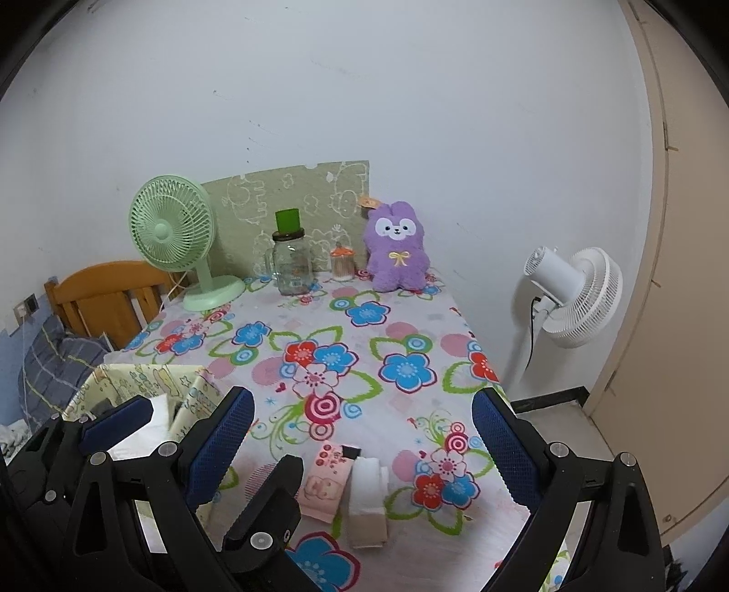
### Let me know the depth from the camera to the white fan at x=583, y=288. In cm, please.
53.9 centimeters

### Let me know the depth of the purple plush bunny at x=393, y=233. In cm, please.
59.9 centimeters

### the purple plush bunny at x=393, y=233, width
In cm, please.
12.2 centimeters

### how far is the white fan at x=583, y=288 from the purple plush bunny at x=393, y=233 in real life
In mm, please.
501 millimeters

